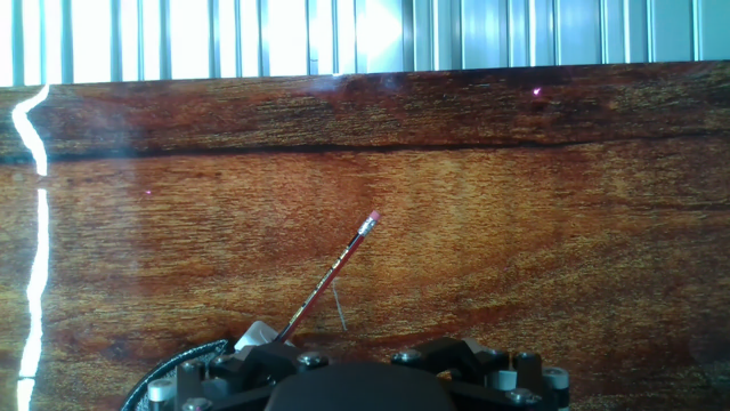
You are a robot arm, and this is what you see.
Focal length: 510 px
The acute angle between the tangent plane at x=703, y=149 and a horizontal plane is 0°.
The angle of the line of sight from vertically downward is 1°.
